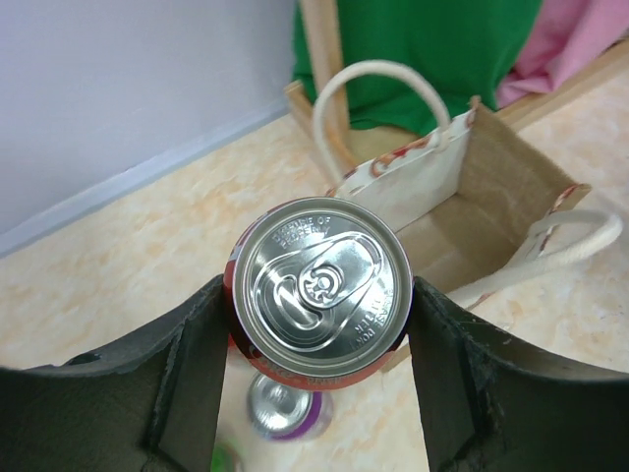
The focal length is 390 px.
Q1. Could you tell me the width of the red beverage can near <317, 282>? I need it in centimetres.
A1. 5.7 centimetres

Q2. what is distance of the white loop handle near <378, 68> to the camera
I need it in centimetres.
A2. 28.6 centimetres

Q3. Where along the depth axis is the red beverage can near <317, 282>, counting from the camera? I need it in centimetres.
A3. 11.6 centimetres

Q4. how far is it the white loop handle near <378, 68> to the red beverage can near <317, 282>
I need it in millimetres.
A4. 225 millimetres

